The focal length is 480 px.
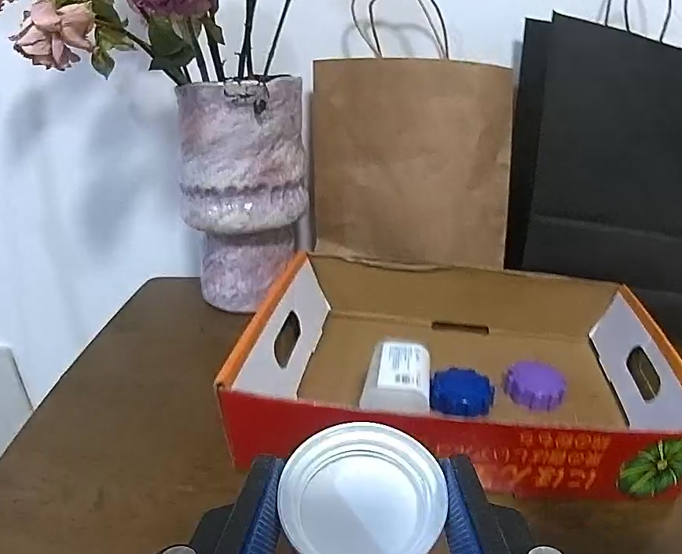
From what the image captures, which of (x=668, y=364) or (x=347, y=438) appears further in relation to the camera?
(x=668, y=364)

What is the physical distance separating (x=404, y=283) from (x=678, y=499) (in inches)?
12.35

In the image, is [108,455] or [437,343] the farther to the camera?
[437,343]

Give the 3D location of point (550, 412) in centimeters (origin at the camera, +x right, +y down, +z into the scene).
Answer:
(16.9, 10.6, 35.2)

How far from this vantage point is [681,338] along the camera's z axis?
0.448 m

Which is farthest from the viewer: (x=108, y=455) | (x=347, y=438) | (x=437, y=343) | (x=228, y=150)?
(x=437, y=343)

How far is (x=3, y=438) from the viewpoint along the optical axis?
0.799 metres

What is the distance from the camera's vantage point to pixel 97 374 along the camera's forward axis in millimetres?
396

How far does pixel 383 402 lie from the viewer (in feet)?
0.898

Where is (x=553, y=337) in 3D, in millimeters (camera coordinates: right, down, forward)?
(216, 57, 458)

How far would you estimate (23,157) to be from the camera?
55.9 cm

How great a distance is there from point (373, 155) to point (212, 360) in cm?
25.0

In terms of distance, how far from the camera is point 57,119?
1.763ft

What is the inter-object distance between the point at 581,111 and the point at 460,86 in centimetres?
11.7

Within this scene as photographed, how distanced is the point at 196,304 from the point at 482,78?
0.380 metres

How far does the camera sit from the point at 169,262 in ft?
1.984

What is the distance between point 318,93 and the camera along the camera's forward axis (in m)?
0.476

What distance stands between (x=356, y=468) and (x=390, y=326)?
0.367 m

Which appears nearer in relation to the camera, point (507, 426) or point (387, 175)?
point (507, 426)

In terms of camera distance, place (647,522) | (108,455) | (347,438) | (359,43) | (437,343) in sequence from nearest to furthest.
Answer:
1. (347,438)
2. (647,522)
3. (108,455)
4. (437,343)
5. (359,43)

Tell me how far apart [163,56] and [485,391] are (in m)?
0.403

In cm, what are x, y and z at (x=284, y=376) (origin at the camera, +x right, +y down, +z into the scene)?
(-4.3, 7.4, 35.8)

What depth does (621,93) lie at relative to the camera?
375mm
